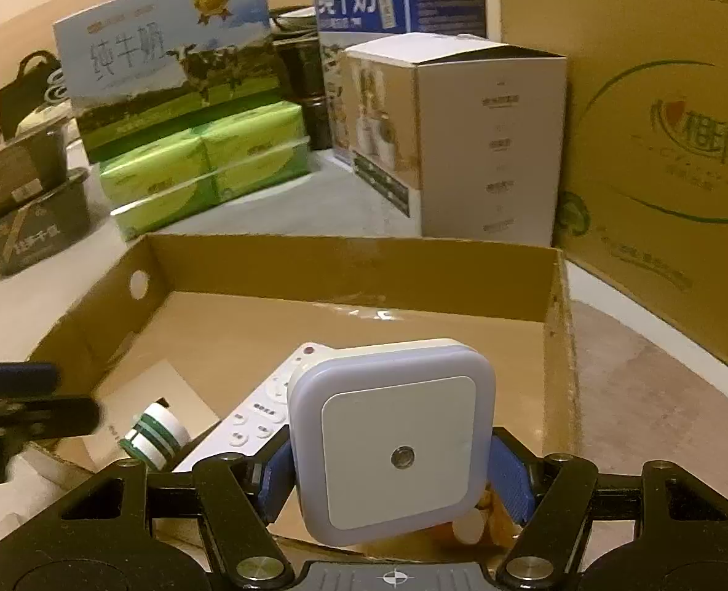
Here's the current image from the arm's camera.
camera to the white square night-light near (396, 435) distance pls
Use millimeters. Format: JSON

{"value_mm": 114}

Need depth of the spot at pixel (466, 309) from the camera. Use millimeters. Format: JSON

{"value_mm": 330}

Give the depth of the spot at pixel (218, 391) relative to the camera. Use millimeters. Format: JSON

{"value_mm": 303}

